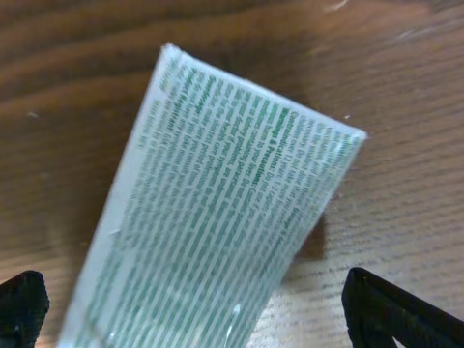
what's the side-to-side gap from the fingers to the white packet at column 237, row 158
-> right: 1.2 centimetres
